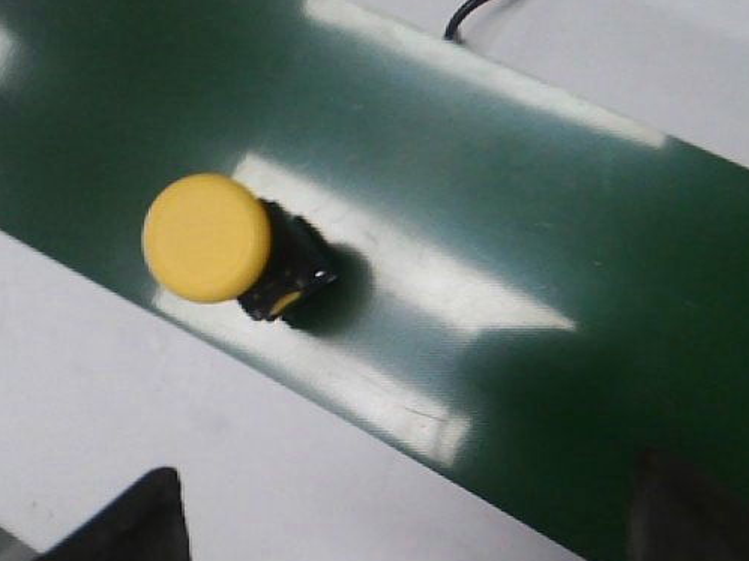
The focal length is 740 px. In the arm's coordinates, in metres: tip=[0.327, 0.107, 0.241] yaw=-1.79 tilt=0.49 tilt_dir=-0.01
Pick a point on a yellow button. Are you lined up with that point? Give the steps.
Yellow button: pixel (206, 234)
Spot straight below the gripper: (464, 450)
Gap right in the image ≈ -0.062 m
Gap up in the image ≈ 0.063 m
Image right, in the arm's axes = (cos(yaw), sin(yaw)) = (cos(-1.79), sin(-1.79)) = (-0.217, -0.976)
Image up, in the arm's axes = (-sin(yaw), cos(yaw)) = (0.976, -0.217)
Move = gap right · image right + gap up · image up = -0.062 · (-0.217, -0.976) + 0.063 · (0.976, -0.217) = (0.075, 0.047) m
Target = tip + move = (0.327, 0.107) + (0.075, 0.047) = (0.402, 0.154) m
Distance to move = √(0.075² + 0.047²) = 0.089 m
Lined up (within 0.02 m)? 0.089 ≥ 0.02, so no
